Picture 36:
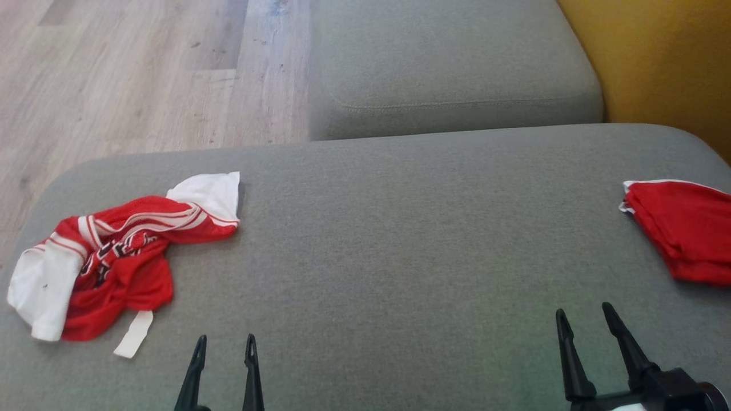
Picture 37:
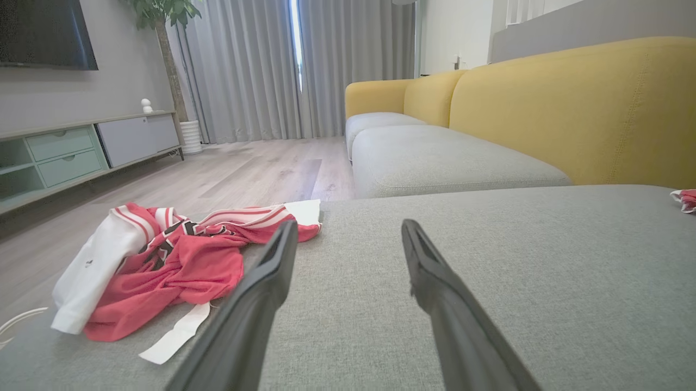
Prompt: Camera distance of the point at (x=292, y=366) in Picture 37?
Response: 7.7 in

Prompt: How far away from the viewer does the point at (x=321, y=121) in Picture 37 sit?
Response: 144.1 in

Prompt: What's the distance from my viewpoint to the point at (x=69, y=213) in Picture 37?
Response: 60.1 in

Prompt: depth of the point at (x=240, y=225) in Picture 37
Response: 13.1 in

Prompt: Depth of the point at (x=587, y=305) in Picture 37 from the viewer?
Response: 8.9 in

